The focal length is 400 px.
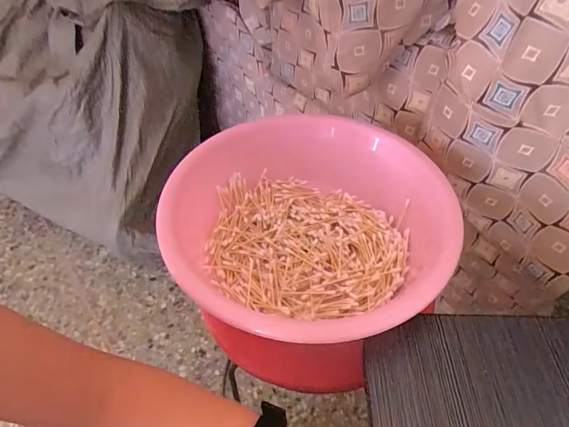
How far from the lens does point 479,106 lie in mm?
473

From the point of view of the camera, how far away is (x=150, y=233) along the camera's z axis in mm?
925

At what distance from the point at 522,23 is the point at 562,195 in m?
0.22

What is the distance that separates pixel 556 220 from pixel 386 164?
22.6 cm

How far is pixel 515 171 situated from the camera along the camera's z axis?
1.692 feet

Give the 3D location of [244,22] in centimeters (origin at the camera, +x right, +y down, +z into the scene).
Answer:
(-8.5, -40.6, 84.2)

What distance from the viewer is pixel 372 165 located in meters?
0.56

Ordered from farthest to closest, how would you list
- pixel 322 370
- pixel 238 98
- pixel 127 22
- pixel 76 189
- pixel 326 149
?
pixel 238 98
pixel 76 189
pixel 127 22
pixel 326 149
pixel 322 370

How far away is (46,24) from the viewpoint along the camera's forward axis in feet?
2.84

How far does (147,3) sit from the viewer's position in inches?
30.13

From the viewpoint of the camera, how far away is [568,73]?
0.41 m

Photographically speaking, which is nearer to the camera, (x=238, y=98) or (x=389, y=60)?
(x=389, y=60)

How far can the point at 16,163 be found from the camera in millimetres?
919

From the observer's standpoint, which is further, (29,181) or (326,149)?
(29,181)

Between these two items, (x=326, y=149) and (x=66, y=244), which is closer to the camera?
(x=326, y=149)

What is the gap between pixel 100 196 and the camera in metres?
0.89

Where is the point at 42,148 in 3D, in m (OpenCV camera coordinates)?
(-0.531, -0.142, 0.873)

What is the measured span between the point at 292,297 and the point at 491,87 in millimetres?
335

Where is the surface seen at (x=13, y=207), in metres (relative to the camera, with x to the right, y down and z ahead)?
(-0.789, -0.018, 1.155)

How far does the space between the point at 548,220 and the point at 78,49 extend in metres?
0.94

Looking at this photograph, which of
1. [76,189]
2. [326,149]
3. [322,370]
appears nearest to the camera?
[322,370]

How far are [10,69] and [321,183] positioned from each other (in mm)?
741

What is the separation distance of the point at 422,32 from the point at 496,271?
1.355ft
